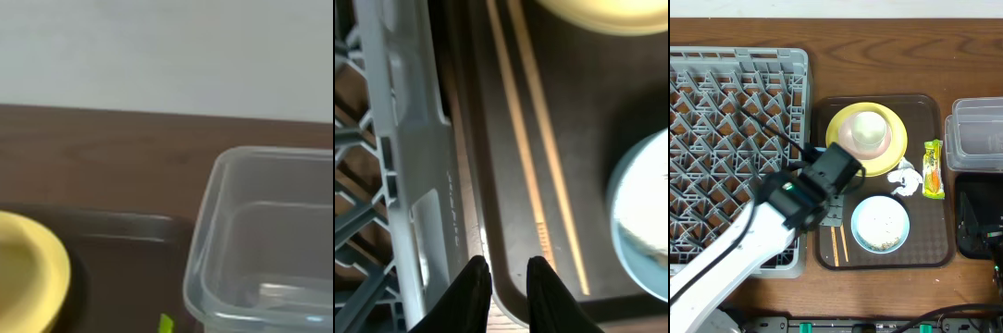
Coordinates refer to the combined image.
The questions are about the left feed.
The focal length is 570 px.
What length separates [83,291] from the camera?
0.37 meters

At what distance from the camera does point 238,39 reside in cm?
57.9

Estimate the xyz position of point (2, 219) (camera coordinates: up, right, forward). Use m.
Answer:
(-0.039, -0.118, 0.424)

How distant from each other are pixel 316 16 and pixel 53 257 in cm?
34.1

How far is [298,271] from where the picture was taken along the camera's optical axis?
351 mm

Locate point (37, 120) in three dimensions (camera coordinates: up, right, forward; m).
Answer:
(0.049, -0.138, 0.640)

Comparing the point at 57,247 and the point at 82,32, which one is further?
the point at 82,32

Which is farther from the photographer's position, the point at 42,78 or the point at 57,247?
the point at 42,78

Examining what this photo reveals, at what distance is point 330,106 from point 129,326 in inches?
13.73

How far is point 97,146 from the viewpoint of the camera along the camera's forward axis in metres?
0.57

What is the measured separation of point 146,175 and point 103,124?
12.8 cm

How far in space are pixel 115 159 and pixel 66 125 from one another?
0.10 m

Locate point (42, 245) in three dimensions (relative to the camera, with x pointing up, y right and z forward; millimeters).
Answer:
(-55, -84, 399)

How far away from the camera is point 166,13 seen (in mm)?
585

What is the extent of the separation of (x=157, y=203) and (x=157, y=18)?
0.707 feet

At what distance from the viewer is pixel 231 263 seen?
0.31 meters

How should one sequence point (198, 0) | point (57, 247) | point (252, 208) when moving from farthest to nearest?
point (198, 0), point (57, 247), point (252, 208)

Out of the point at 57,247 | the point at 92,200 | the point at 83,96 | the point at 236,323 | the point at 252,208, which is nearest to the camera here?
the point at 236,323

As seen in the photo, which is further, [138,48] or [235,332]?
[138,48]

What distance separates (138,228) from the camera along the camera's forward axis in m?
0.43

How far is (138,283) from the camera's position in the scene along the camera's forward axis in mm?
378

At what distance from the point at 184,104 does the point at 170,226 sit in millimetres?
231

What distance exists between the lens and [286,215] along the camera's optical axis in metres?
0.33
